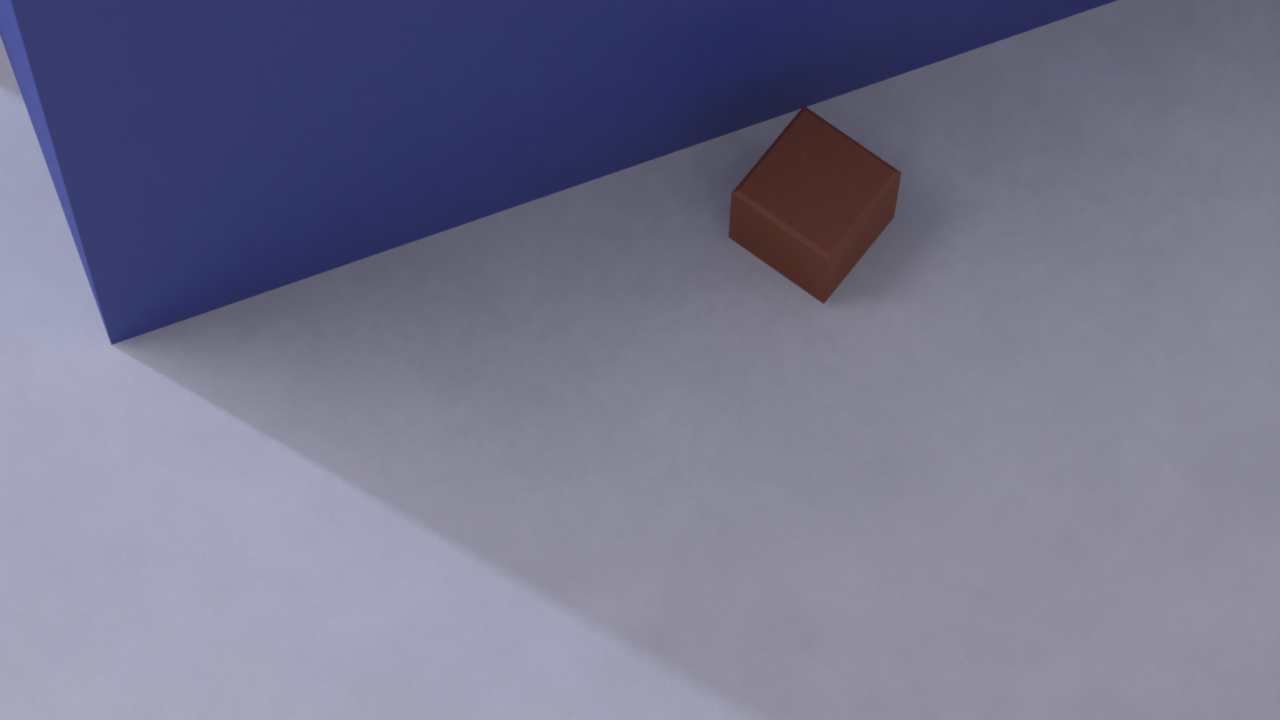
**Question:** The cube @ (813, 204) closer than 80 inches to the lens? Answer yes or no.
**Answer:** Yes

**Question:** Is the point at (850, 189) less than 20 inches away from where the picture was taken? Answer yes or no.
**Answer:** No

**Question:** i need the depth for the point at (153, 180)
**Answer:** 41.8 inches

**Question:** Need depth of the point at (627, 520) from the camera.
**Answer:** 44.4 inches

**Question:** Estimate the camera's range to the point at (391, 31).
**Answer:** 40.7 inches

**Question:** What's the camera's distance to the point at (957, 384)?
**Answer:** 45.0 inches

